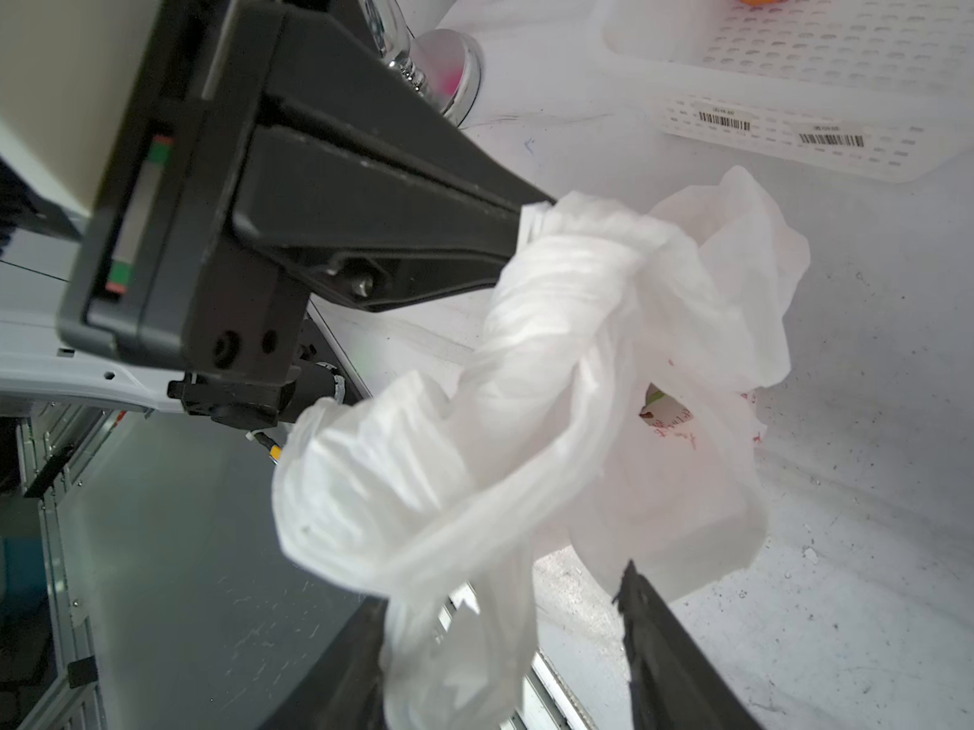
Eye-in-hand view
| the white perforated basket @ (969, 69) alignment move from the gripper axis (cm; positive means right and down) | 31, -13 |
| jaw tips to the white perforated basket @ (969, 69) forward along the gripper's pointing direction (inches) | 11 |
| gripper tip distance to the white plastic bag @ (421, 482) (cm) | 4 |
